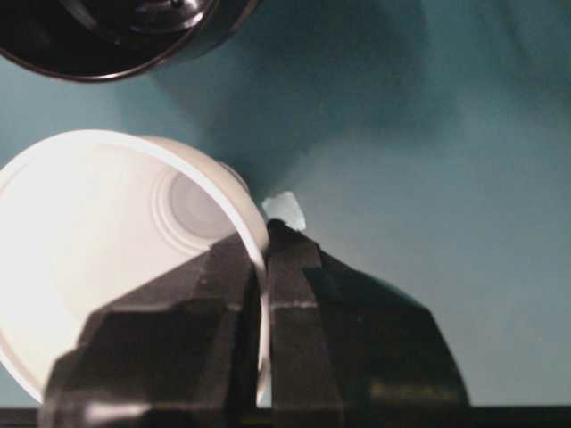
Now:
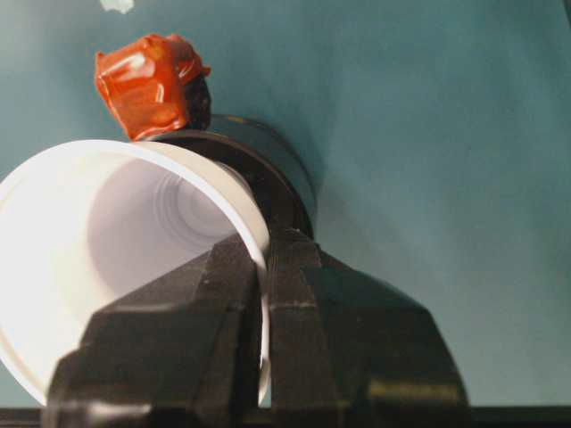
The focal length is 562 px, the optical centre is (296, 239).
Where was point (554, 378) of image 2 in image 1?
out of view
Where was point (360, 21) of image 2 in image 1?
out of view
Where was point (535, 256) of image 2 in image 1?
out of view
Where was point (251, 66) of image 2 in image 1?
out of view
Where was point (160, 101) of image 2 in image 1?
out of view
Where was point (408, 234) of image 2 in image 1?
out of view
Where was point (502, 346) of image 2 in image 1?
[555, 118]
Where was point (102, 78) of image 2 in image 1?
out of view
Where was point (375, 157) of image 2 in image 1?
out of view
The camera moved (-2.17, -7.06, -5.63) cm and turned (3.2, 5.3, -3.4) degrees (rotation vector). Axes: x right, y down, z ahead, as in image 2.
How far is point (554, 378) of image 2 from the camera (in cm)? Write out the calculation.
In image 1: out of view, so can't triangulate
Estimated depth ≈ 24.4 cm
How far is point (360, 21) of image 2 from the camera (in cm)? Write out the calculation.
In image 1: out of view, so can't triangulate
Estimated depth ≈ 20.5 cm
